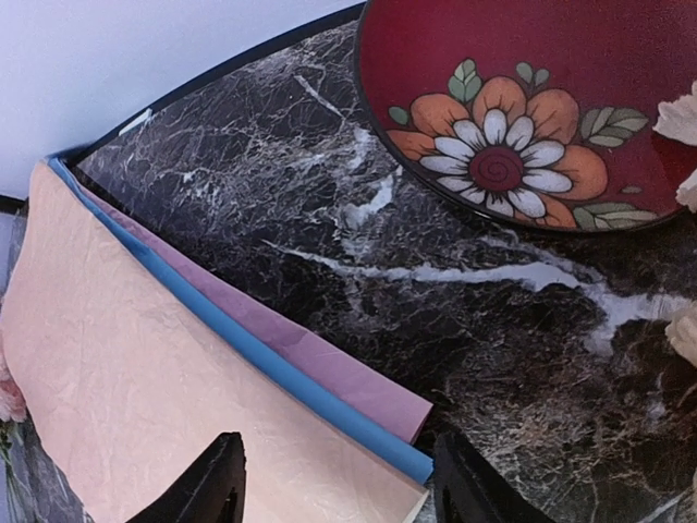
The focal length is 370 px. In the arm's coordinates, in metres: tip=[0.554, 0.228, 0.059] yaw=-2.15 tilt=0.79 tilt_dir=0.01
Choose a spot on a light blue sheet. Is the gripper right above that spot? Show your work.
Light blue sheet: pixel (398, 452)
Going straight down, the gripper lands at: (378, 429)
Error right in the image ≈ 0.008 m
Error up in the image ≈ -0.005 m
Image right, in the arm's axes = (cos(yaw), sin(yaw)) = (cos(-2.15), sin(-2.15)) = (-0.547, -0.837)
Image up, in the arm's axes = (-sin(yaw), cos(yaw)) = (0.837, -0.547)
Move = error right × image right + error up × image up = 0.008 × (-0.547, -0.837) + (-0.005) × (0.837, -0.547) = (-0.009, -0.004) m
New position = tip + move = (0.554, 0.228) + (-0.009, -0.004) = (0.545, 0.224) m
Length of the move = √((-0.009)² + (-0.004)²) = 0.010 m
Lined up (within 0.02 m)? 0.010 < 0.02, so yes
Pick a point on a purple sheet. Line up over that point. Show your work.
Purple sheet: pixel (400, 411)
Going straight down, the gripper lands at: (378, 429)
Error right in the image ≈ 0.004 m
Error up in the image ≈ 0.005 m
Image right, in the arm's axes = (cos(yaw), sin(yaw)) = (cos(-2.15), sin(-2.15)) = (-0.547, -0.837)
Image up, in the arm's axes = (-sin(yaw), cos(yaw)) = (0.837, -0.547)
Move = error right × image right + error up × image up = 0.004 × (-0.547, -0.837) + 0.005 × (0.837, -0.547) = (0.002, -0.006) m
New position = tip + move = (0.554, 0.228) + (0.002, -0.006) = (0.556, 0.222) m
Length of the move = √(0.002² + (-0.006)²) = 0.006 m
Lined up already (within 0.02 m)? 0.006 < 0.02, so yes
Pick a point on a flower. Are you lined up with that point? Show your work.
Flower: pixel (502, 153)
Going straight down, the gripper lands at: (378, 429)
Error right in the image ≈ 0.046 m
Error up in the image ≈ 0.091 m
Image right, in the arm's axes = (cos(yaw), sin(yaw)) = (cos(-2.15), sin(-2.15)) = (-0.547, -0.837)
Image up, in the arm's axes = (-sin(yaw), cos(yaw)) = (0.837, -0.547)
Move = error right × image right + error up × image up = 0.046 × (-0.547, -0.837) + 0.091 × (0.837, -0.547) = (0.051, -0.088) m
New position = tip + move = (0.554, 0.228) + (0.051, -0.088) = (0.605, 0.140) m
Length of the move = √(0.051² + (-0.088)²) = 0.102 m
Lined up (within 0.02 m)? 0.102 ≥ 0.02, so no
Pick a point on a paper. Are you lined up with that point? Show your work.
Paper: pixel (126, 380)
Going straight down, the gripper lands at: (378, 429)
Error right in the image ≈ -0.159 m
Error up in the image ≈ 0.000 m
Image right, in the arm's axes = (cos(yaw), sin(yaw)) = (cos(-2.15), sin(-2.15)) = (-0.547, -0.837)
Image up, in the arm's axes = (-sin(yaw), cos(yaw)) = (0.837, -0.547)
Move = error right × image right + error up × image up = -0.159 × (-0.547, -0.837) + 0.000 × (0.837, -0.547) = (0.087, 0.133) m
New position = tip + move = (0.554, 0.228) + (0.087, 0.133) = (0.641, 0.361) m
Length of the move = √(0.087² + 0.133²) = 0.159 m
Lined up (within 0.02 m)? 0.159 ≥ 0.02, so no
